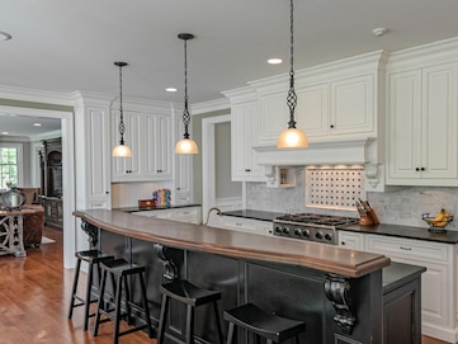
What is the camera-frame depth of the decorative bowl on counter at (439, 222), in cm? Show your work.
Edge pixels: (422, 218), (453, 218)
Actual size across the line of sight ~ 30.1 cm
Apparent size = 453 - 422 = 31 px
Focal length ~ 440 px
Depth = focal length * actual size / apparent size = 440 * 30.1 / 31 = 427.2 cm
